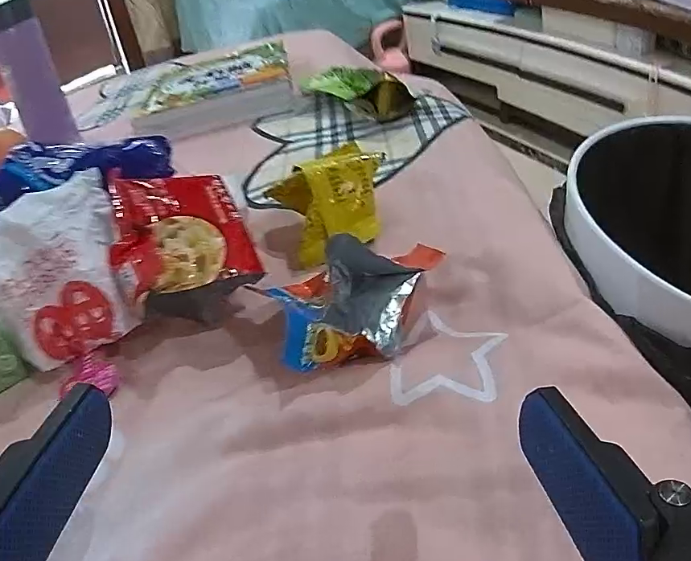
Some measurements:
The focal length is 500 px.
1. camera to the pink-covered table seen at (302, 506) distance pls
16.1 cm.
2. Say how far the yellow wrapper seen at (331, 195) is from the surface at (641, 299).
15.9 cm.
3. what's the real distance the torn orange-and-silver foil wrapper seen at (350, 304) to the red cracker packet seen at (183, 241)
8.2 cm.
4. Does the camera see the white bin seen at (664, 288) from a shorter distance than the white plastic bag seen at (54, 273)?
Yes.
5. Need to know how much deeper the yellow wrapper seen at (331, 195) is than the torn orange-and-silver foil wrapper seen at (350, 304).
5.4 cm.
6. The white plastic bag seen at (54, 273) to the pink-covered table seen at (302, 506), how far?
15.9 cm.
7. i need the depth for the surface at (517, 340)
19.7 cm.
